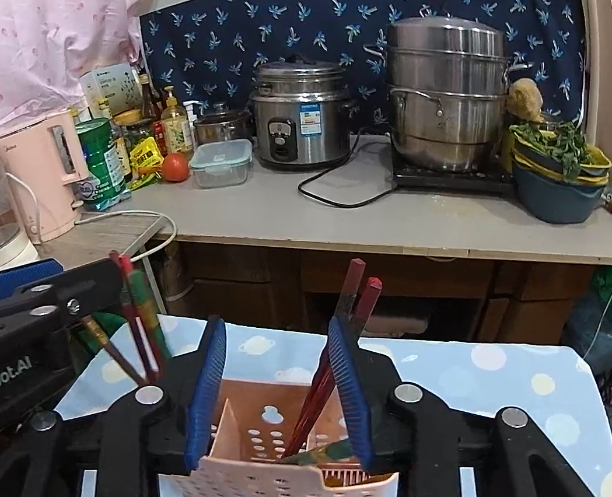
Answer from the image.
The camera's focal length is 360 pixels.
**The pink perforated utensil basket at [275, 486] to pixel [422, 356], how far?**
27.6 cm

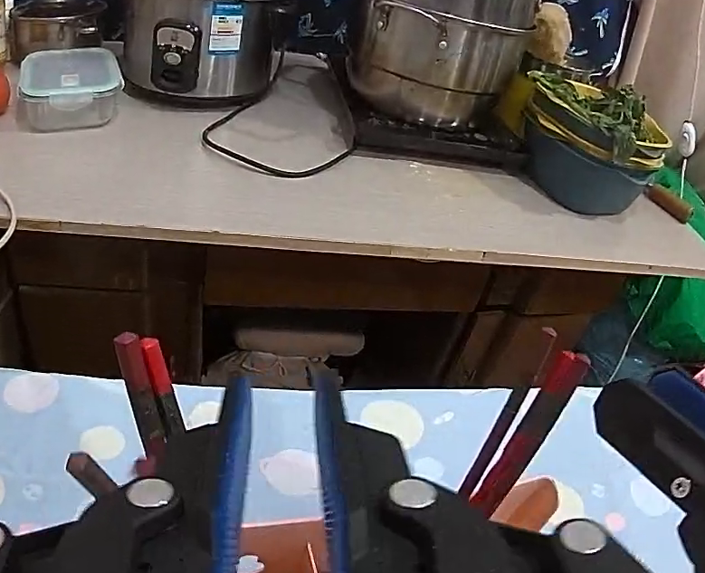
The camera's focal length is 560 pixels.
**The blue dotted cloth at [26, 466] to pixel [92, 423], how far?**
6.6 cm

